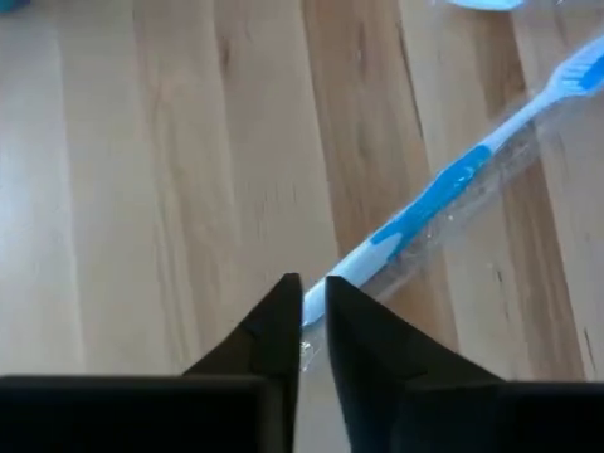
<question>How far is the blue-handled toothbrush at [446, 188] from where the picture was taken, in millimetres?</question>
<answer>176 millimetres</answer>
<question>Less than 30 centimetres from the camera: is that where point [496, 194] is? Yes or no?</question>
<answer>yes</answer>
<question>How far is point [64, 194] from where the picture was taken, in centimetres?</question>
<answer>20.8 centimetres</answer>
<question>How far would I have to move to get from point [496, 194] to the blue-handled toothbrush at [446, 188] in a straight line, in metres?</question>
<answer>0.020 metres</answer>
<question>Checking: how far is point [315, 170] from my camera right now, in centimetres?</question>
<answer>18.6 centimetres</answer>
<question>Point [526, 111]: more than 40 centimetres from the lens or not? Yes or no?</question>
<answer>no</answer>
